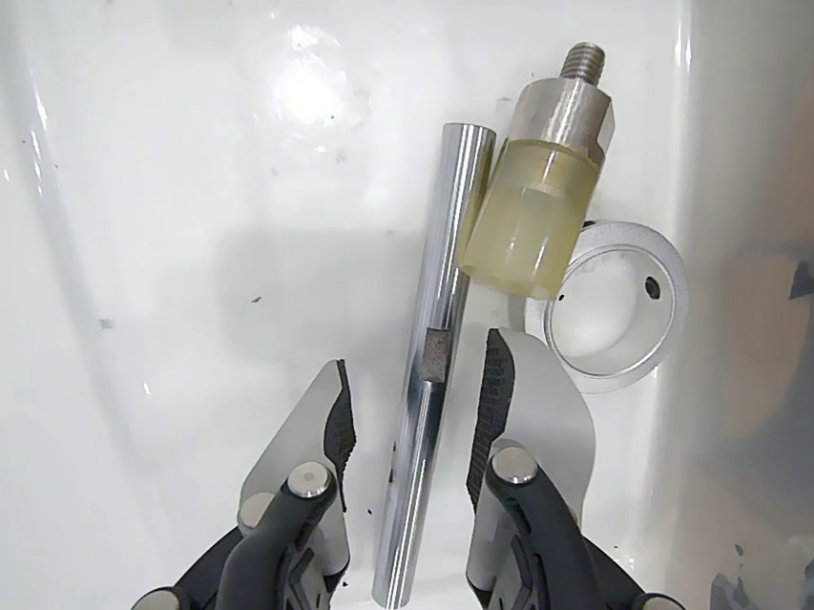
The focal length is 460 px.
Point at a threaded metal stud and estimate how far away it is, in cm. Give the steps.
Pixel: (540, 183)
Opposite edges: (503, 292), (590, 46)
Size in the image = sqrt((590 - 503)^2 + (292 - 46)^2) = 261 px
Actual size: about 6.5 cm
Depth = focal length * actual size / size in the image = 460 * 6.5 / 261 = 11.5 cm
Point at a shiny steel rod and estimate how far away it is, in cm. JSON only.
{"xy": [428, 344], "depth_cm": 13.4}
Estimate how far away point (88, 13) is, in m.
0.106
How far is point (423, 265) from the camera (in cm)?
13.3
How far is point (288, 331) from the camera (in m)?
0.136
